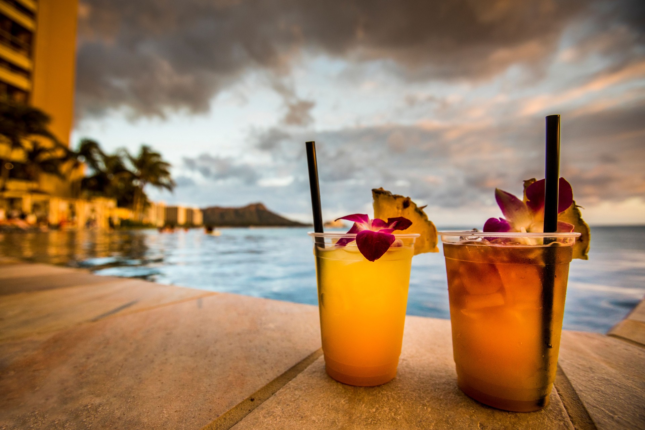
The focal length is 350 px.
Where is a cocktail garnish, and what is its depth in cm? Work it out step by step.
Position in the image: (534, 214)
Opposite edges: (497, 204), (588, 225)
Span in the image = sqrt((588 - 497)^2 + (225 - 204)^2) = 93 px
Actual span ≈ 6.5 cm
Depth = focal length * actual span / span in the image = 350 * 6.5 / 93 = 24.5 cm
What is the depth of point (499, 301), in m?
0.23
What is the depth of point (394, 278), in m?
0.26
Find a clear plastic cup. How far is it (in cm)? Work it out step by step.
Position in the image: (508, 312)
Opposite edges: (506, 232), (508, 409)
Span in the image = sqrt((508 - 506)^2 + (409 - 232)^2) = 177 px
Actual span ≈ 11.5 cm
Depth = focal length * actual span / span in the image = 350 * 11.5 / 177 = 22.7 cm
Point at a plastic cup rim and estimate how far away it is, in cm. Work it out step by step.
Position in the image: (509, 234)
Opposite edges: (436, 234), (581, 234)
Span in the image = 581 - 436 = 145 px
Actual span ≈ 9.2 cm
Depth = focal length * actual span / span in the image = 350 * 9.2 / 145 = 22.2 cm
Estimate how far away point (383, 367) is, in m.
0.27
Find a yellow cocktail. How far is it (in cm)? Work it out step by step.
Position in the image: (362, 308)
Opposite edges: (354, 234), (362, 385)
Span in the image = sqrt((362 - 354)^2 + (385 - 234)^2) = 151 px
Actual span ≈ 11.4 cm
Depth = focal length * actual span / span in the image = 350 * 11.4 / 151 = 26.4 cm
